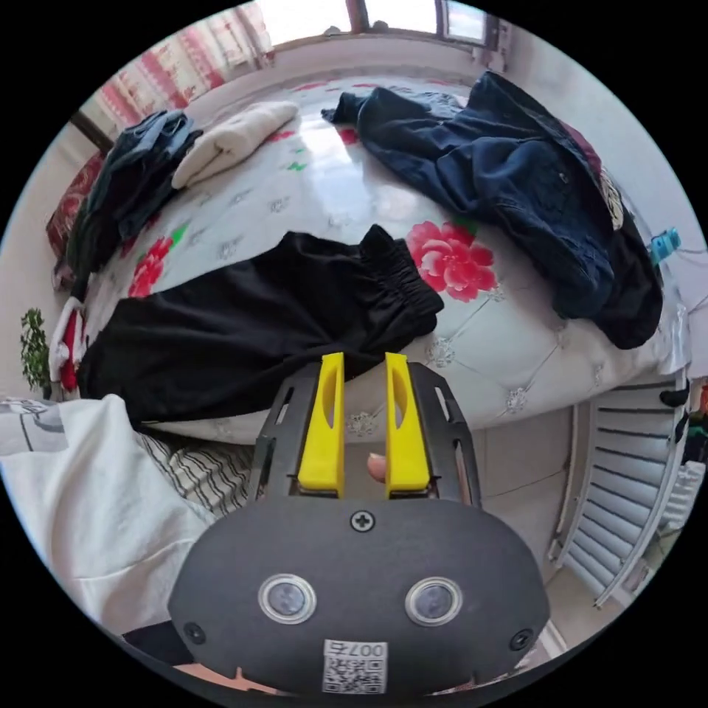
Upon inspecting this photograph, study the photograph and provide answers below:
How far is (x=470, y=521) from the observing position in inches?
1.49

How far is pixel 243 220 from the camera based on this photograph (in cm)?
30.9

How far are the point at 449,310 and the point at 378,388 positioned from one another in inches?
5.10

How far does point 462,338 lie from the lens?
0.747ft

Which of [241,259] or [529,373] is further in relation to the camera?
[241,259]

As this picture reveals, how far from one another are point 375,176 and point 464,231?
193 mm

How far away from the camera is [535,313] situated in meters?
0.218

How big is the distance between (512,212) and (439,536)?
301 millimetres

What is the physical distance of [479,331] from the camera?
0.226m

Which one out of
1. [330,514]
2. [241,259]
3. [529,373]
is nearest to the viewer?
[330,514]

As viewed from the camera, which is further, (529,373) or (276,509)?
(529,373)

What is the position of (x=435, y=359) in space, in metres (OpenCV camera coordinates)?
(0.096, -0.001, 0.226)

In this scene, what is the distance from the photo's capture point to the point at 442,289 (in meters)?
0.241

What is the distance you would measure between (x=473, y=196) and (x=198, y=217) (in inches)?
22.85

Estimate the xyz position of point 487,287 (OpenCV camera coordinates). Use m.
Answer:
(0.182, -0.098, 0.233)

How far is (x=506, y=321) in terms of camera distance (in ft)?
0.731

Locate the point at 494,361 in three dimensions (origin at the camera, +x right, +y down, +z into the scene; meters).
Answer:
(0.175, 0.002, 0.219)

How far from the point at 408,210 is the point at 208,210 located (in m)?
0.452

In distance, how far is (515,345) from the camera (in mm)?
217

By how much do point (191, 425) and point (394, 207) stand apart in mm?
468

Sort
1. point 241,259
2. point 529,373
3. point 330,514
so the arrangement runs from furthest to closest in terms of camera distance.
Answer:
point 241,259
point 529,373
point 330,514

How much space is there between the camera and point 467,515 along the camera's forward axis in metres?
0.039
